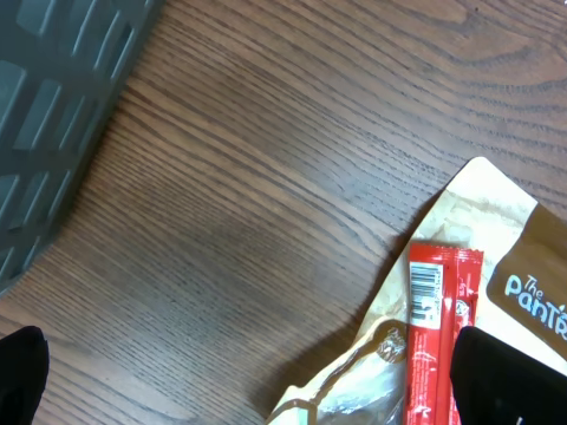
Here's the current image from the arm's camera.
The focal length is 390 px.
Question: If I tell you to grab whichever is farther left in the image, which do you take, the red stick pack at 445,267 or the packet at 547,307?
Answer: the red stick pack

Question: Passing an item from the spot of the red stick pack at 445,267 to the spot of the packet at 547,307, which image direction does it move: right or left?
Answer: right

